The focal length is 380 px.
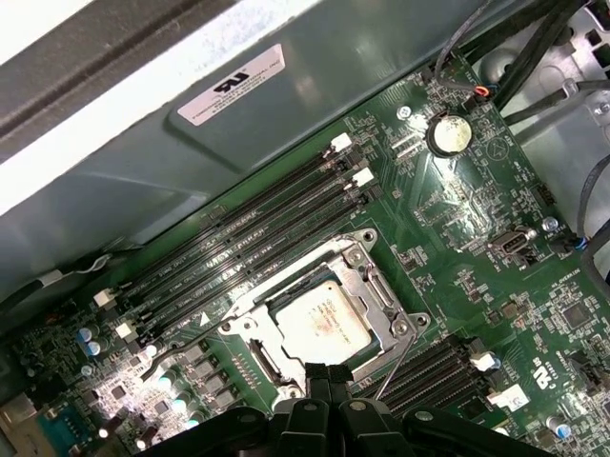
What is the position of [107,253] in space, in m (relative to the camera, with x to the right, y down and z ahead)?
(-0.103, 0.010, 0.195)

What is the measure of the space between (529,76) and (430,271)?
0.416 feet

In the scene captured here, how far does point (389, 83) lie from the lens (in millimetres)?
202

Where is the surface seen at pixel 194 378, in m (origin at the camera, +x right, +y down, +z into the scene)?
(-0.063, 0.082, 0.213)

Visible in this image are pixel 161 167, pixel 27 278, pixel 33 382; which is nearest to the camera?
pixel 161 167

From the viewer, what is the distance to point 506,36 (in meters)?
0.215

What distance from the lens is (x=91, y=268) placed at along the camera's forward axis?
0.188 meters

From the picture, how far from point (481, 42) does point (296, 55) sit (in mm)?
166

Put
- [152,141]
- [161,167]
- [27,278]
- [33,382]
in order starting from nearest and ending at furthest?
[152,141]
[161,167]
[27,278]
[33,382]

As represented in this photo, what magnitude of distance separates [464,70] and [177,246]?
184mm

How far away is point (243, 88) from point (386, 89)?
12.6 cm

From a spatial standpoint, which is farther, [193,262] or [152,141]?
[193,262]

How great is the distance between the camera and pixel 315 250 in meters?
0.207

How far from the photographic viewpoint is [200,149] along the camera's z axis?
12.6cm

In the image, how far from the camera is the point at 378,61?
0.157m

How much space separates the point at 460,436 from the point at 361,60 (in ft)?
0.418

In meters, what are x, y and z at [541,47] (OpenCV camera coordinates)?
(0.131, -0.104, 0.207)

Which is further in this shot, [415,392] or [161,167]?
[415,392]

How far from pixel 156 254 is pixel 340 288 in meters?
0.104

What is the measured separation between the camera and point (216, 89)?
0.302 feet

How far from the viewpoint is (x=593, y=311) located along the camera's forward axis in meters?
0.208

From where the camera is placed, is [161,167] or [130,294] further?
[130,294]

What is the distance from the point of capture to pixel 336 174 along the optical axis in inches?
7.99
